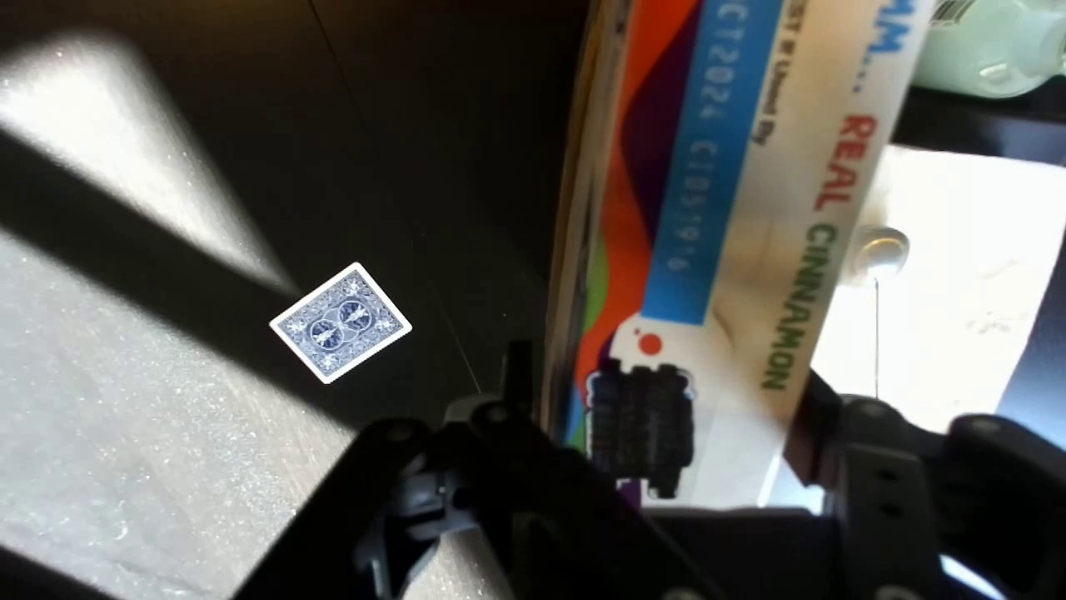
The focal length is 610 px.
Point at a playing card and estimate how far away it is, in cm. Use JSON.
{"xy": [342, 323], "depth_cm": 45.3}
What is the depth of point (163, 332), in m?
0.463
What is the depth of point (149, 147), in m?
0.405
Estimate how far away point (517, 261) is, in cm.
42.6
